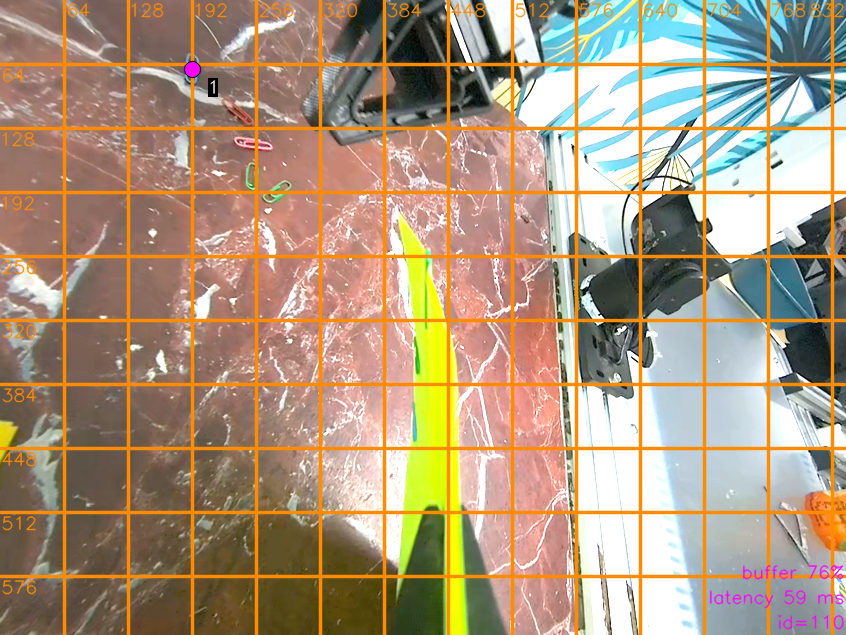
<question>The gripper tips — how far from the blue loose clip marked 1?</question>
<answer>Approximately 370 mm</answer>
